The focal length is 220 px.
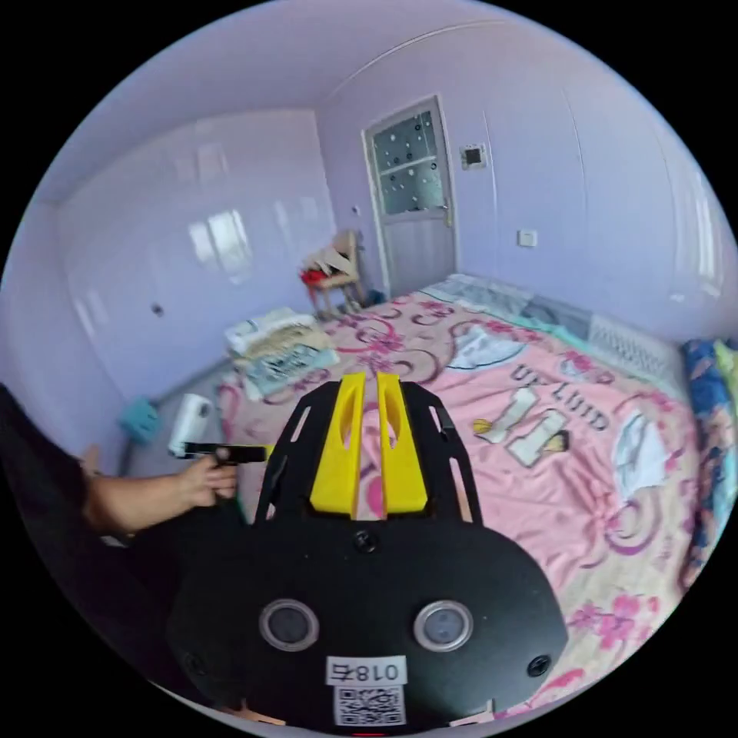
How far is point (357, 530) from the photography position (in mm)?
47

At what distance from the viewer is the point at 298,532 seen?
4.6cm
